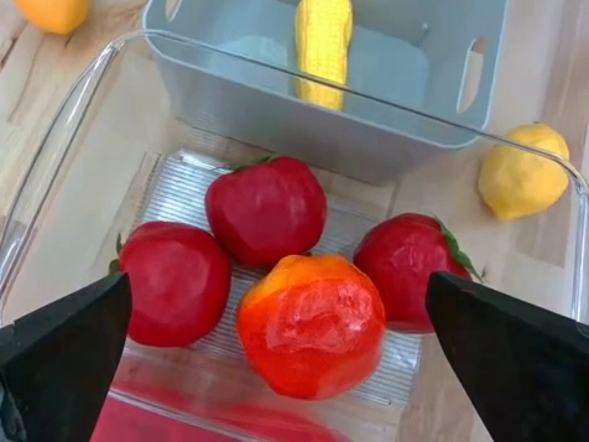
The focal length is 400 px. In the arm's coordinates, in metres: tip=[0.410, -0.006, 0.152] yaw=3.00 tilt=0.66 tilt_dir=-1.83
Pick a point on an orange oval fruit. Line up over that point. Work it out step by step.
Orange oval fruit: at (311, 310)
Going straight down, the gripper lands at: (248, 318)
Gap right in the image: about 0.028 m
Gap up in the image: about 0.003 m
Image right, in the arm's axes = (cos(yaw), sin(yaw)) = (cos(3.00), sin(3.00)) = (-0.990, 0.141)
Image up, in the arm's axes = (-sin(yaw), cos(yaw)) = (-0.141, -0.990)
Move = gap right * image right + gap up * image up = 0.028 * (-0.990, 0.141) + 0.003 * (-0.141, -0.990) = (-0.028, 0.001) m
Target = tip + move = (0.410, -0.006) + (-0.028, 0.001) = (0.382, -0.005) m
Distance to move = sqrt((-0.028)^2 + 0.001^2) = 0.028 m
Lined up already (within 0.02 m)? 0.028 >= 0.02, so no
